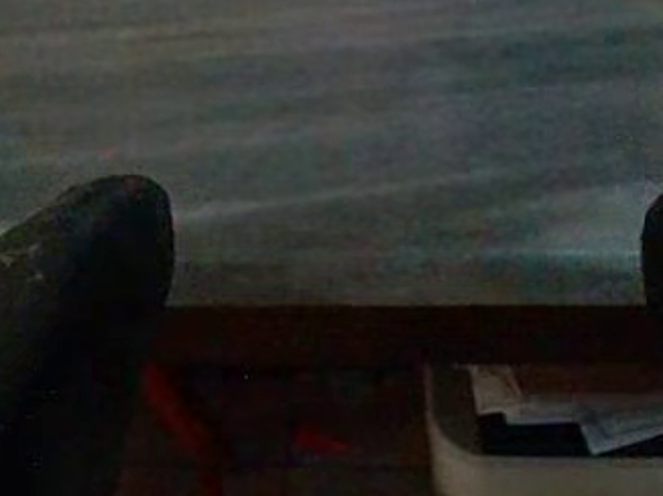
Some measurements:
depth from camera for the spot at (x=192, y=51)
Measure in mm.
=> 212mm
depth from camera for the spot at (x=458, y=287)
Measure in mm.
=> 163mm
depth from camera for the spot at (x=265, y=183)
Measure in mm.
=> 177mm
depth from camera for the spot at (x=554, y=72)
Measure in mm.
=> 195mm
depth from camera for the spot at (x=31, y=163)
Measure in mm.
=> 187mm
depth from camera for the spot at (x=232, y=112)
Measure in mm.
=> 194mm
